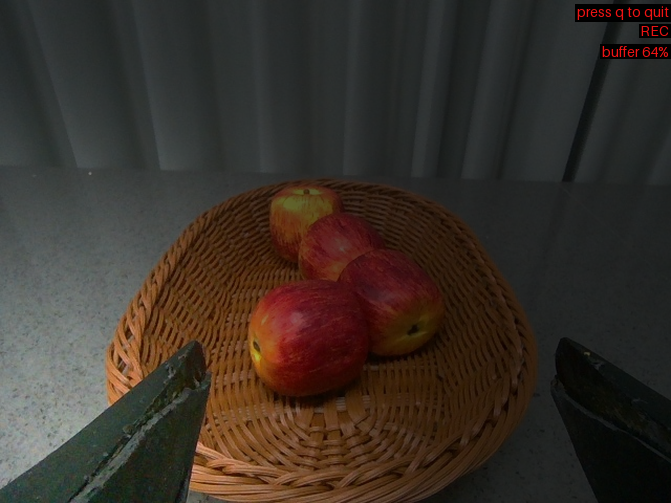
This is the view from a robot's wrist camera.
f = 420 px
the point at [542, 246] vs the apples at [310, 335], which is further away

I think the point at [542, 246].

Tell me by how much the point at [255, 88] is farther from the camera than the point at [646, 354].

by 0.292 meters

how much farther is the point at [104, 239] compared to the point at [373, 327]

0.202 meters more distance.

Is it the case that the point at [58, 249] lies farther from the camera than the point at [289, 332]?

Yep

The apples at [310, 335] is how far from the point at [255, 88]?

They're about 0.484 meters apart.

